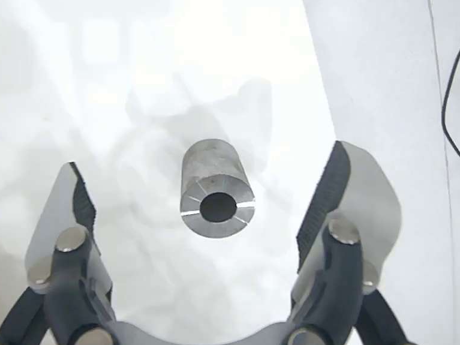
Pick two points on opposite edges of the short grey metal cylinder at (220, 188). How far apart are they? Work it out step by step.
Physical size ≈ 3.4 cm
Edge pixels: (181, 188), (250, 188)
Size in pixels = 250 - 181 = 69 px
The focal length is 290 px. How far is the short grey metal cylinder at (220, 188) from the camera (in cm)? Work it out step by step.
Depth = focal length × physical size / size in pixels = 290 × 3.4 / 69 = 14.3 cm
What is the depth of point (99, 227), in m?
0.206
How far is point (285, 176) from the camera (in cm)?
19.7
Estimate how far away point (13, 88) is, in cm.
16.3
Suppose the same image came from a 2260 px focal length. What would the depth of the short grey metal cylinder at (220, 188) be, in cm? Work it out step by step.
Depth = focal length × physical size / size in pixels = 2260 × 3.4 / 69 = 111.4 cm
